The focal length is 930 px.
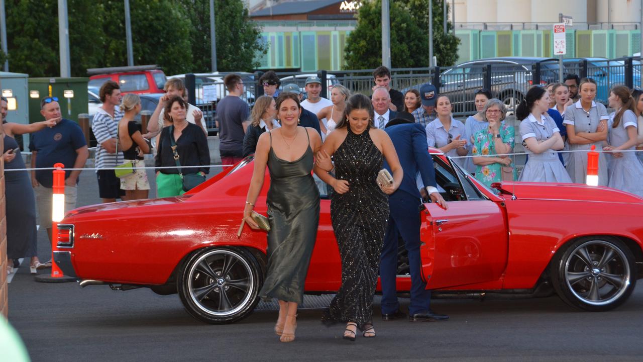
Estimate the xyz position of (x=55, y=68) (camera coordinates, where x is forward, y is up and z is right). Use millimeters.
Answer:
(34125, 4140, -9808)

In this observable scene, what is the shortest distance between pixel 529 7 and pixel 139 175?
69.3m

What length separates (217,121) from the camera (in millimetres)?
12492

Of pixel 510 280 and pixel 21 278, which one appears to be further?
pixel 21 278

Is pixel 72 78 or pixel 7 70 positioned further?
pixel 7 70

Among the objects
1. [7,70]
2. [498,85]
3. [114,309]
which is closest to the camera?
[114,309]

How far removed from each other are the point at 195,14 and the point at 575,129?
42.3 m

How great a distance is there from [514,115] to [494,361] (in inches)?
583

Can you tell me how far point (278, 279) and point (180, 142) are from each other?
3369 mm

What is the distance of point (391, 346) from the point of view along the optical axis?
21.2ft

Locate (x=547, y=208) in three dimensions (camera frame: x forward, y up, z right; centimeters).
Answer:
(739, -22, 181)

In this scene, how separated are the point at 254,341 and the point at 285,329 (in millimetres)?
246

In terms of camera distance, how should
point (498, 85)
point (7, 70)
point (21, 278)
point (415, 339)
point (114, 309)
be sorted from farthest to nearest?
point (7, 70) → point (498, 85) → point (21, 278) → point (114, 309) → point (415, 339)

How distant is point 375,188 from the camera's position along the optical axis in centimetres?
666

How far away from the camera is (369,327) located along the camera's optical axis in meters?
6.70

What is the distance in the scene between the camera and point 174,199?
7.55 meters

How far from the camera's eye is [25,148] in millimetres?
23375

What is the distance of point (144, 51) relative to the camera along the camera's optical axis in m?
42.5

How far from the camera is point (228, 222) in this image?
7.16 meters

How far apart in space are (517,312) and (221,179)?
2.67 metres

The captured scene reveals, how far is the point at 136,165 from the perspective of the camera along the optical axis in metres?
10.5

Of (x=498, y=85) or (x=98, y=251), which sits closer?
(x=98, y=251)

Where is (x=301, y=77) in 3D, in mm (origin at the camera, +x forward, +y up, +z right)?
(27000, 3012, -594)
